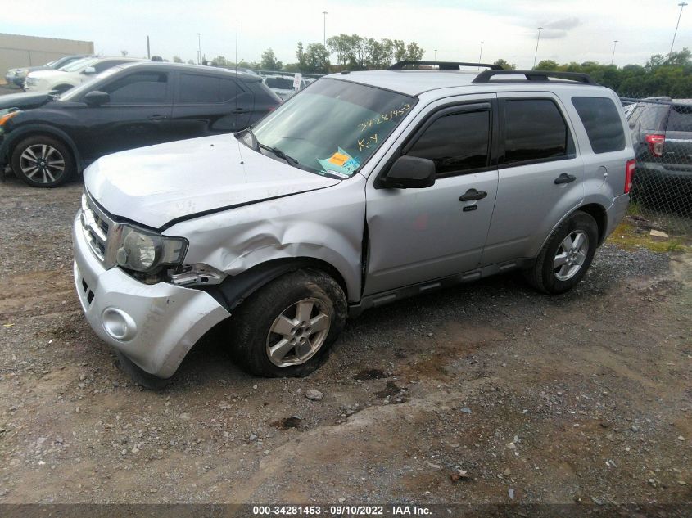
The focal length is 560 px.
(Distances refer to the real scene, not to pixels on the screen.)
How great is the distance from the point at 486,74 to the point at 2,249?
4.52 metres

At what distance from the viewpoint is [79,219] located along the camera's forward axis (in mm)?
3738

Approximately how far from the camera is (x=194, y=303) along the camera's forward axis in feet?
9.73

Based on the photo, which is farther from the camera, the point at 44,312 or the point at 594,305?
the point at 594,305

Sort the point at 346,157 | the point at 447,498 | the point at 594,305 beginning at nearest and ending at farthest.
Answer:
the point at 447,498 < the point at 346,157 < the point at 594,305

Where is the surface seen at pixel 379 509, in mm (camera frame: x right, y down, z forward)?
(156, 1163, 2584)

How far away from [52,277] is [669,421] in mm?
4683

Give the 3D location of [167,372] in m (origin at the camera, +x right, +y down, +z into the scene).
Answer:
(-0.99, 0.63, 3.08)

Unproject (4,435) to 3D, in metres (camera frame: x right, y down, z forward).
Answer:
(-1.73, 0.90, 2.82)

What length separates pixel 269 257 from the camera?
3131 millimetres

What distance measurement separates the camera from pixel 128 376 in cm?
337

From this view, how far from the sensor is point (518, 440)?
315cm

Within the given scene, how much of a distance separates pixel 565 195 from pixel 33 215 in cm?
555

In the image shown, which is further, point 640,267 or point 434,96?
point 640,267

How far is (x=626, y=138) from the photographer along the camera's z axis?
5.14 m

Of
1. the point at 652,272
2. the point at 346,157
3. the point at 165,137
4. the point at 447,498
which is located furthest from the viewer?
the point at 165,137

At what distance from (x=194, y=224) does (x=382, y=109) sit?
64.1 inches

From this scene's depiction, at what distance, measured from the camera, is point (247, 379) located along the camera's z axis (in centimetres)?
346

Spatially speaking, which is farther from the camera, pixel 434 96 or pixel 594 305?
pixel 594 305

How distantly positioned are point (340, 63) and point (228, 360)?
1477 centimetres

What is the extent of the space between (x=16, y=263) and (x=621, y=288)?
569cm

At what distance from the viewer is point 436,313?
4668 millimetres

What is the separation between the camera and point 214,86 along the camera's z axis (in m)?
8.14
